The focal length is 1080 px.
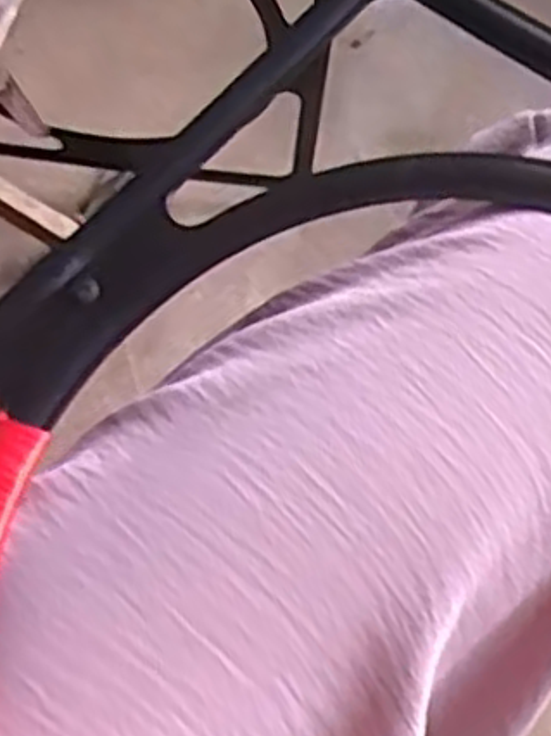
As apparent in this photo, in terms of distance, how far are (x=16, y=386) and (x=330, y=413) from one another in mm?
101

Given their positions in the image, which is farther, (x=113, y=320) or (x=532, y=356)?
(x=113, y=320)

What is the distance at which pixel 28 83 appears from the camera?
1064mm

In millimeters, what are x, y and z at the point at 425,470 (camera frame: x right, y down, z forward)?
(41, 28, 297)

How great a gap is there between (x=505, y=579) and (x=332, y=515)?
54 mm

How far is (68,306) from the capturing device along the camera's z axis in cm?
34.9

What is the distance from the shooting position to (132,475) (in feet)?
1.04

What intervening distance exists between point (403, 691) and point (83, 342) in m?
0.14

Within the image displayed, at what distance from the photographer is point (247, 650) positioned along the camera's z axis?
0.966 ft

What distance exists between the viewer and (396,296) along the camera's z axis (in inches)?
12.31

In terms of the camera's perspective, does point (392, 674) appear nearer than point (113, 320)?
Yes

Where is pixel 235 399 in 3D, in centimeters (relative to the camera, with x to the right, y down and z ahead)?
(-1.1, 0.9, 31.4)

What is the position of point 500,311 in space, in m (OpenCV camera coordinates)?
(0.064, -0.016, 0.302)

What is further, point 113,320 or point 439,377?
point 113,320

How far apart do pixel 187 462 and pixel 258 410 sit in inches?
0.95

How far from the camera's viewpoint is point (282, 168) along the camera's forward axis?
884 mm

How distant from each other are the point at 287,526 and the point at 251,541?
10 millimetres

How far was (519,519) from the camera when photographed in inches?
11.82

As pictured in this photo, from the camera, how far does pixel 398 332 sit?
1.005 ft

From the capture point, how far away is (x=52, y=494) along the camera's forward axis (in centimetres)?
33.0

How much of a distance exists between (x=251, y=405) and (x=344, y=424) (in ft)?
0.09
